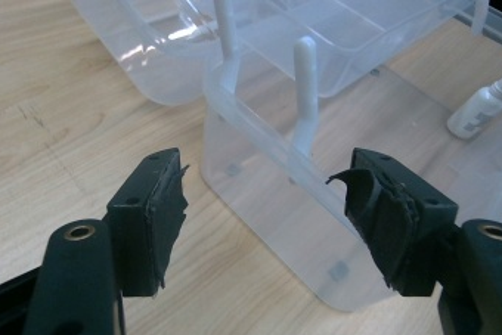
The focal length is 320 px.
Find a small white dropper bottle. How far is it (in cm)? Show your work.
Location: (485, 104)
Opposite edges: (480, 91), (500, 111)
Apparent span = sqrt((500 - 480)^2 + (111 - 91)^2) = 28 px
Actual span ≈ 2.9 cm
Distance from the camera = focal length * actual span / apparent span = 320 * 2.9 / 28 = 33.1 cm
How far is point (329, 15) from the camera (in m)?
0.235
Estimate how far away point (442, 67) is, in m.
0.447
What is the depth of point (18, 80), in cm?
29.6
